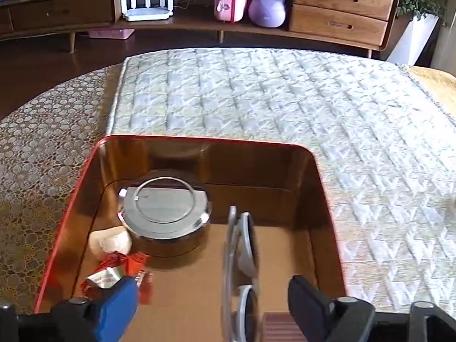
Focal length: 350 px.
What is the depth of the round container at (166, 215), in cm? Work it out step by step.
True size ≈ 7.1 cm
Edges: (118, 216), (210, 216)
Apparent size = 210 − 118 = 92 px
Depth = focal length × true size / apparent size = 350 × 7.1 / 92 = 27.0 cm
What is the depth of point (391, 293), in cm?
26.1
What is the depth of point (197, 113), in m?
0.42
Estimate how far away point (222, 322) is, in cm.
24.0
